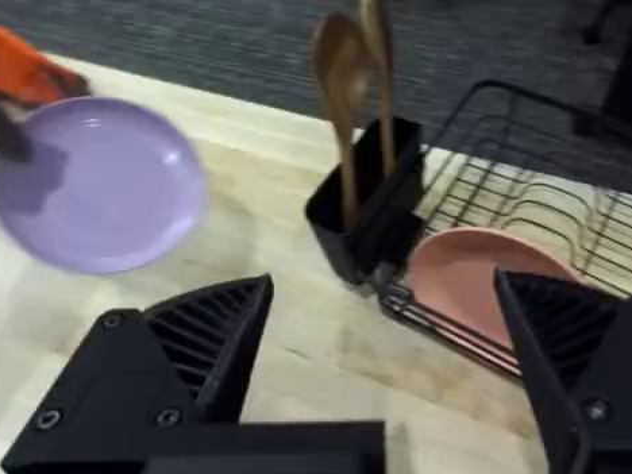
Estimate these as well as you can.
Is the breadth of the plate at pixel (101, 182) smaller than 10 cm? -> Nope.
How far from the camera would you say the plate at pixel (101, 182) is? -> The depth is 46.2 cm.
